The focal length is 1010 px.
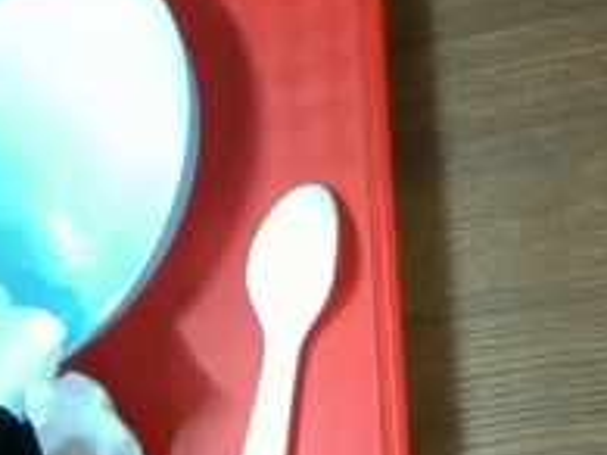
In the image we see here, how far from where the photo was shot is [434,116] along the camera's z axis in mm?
354

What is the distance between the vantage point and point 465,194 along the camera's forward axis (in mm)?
343

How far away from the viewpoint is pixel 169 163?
15.58 inches

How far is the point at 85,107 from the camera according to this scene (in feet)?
1.40

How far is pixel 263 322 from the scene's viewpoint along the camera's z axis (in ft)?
1.19

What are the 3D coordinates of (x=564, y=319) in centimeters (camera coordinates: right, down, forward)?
(8.3, 3.0, 31.8)

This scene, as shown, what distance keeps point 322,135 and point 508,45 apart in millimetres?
75

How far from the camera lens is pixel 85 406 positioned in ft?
1.20

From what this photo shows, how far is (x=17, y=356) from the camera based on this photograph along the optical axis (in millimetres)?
371

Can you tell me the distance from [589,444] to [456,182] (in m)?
0.10

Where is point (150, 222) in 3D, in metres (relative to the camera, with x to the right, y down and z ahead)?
(-0.054, -0.003, 0.394)

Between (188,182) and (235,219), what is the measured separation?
0.02 metres

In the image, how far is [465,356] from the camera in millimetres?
333

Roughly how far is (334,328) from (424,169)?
0.202 feet

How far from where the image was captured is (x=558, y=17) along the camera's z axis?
0.34 m

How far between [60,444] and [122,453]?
0.78 inches

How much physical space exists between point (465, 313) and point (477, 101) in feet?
0.24

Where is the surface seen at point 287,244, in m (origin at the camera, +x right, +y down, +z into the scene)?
(-0.004, 0.005, 0.362)
